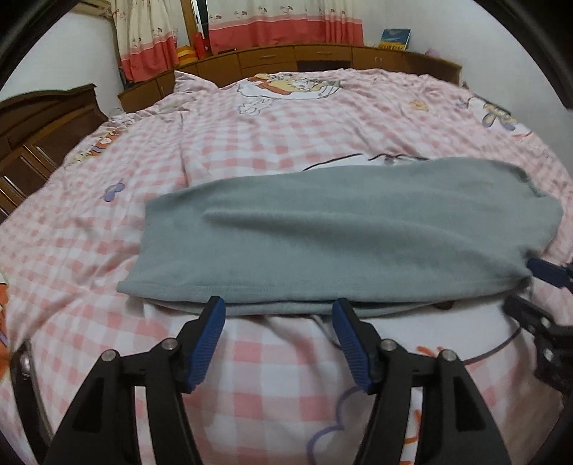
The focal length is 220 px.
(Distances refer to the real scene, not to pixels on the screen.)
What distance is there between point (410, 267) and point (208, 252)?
0.160 m

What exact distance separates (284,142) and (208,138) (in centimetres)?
12.1

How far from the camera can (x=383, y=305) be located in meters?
0.123

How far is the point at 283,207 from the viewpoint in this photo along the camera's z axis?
0.664 feet

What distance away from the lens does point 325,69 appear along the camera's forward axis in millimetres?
1612

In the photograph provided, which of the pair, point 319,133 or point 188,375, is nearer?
point 188,375

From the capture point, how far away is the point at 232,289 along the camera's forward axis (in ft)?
0.492

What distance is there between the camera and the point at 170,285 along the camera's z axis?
0.523ft

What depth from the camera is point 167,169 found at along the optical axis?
0.917 feet

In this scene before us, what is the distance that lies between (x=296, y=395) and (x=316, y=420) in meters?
0.018

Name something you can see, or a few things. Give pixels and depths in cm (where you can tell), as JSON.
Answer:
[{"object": "low wooden cabinet", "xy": [322, 57]}, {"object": "pink checked bedspread", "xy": [250, 150], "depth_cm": 28.8}, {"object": "dark wooden wardrobe", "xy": [39, 121]}, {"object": "grey pants", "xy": [343, 243], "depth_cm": 16.2}]

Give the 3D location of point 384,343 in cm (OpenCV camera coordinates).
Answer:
(4.3, 4.0, 7.4)

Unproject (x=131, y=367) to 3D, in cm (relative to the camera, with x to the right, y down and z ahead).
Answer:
(-5.7, 4.8, 6.1)

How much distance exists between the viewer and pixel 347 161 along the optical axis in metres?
0.264

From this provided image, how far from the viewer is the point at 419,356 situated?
0.225ft

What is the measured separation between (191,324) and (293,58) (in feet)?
7.459

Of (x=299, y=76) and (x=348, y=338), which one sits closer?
(x=348, y=338)

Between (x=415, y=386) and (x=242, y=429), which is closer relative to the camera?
(x=415, y=386)
